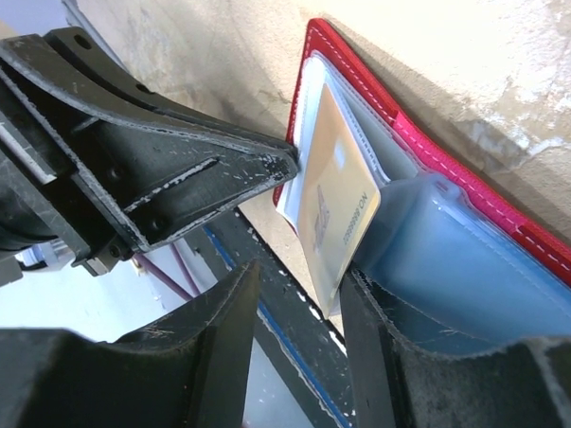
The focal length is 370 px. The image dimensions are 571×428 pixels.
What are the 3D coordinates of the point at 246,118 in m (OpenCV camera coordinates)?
(-0.022, -0.053, 0.211)

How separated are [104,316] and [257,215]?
2702 millimetres

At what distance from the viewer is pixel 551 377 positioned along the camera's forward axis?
0.030 meters

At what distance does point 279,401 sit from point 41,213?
0.251 m

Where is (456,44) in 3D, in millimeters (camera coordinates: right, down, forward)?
(46, -45, 98)

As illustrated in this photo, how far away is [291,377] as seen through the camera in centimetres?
27.7

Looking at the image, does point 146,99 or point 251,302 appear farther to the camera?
point 146,99

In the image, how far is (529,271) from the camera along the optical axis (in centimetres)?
8.6

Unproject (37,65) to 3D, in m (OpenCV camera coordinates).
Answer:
(-0.094, -0.056, 0.145)

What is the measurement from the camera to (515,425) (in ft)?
0.105

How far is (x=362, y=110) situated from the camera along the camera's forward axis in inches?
4.66

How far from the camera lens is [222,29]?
200 mm

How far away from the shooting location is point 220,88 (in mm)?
226

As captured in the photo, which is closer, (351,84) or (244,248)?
(351,84)

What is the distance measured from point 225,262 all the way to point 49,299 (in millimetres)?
2861

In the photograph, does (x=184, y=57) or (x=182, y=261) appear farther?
(x=182, y=261)

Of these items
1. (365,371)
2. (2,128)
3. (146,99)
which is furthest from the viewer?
(146,99)

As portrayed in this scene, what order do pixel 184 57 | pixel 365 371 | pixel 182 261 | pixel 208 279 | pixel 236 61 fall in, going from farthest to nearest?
pixel 182 261, pixel 208 279, pixel 184 57, pixel 236 61, pixel 365 371

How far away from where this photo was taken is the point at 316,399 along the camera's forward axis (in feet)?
0.826

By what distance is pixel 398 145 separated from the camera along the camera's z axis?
0.364 feet

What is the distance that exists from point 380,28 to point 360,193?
5.3 centimetres

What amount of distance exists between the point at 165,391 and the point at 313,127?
11.3cm
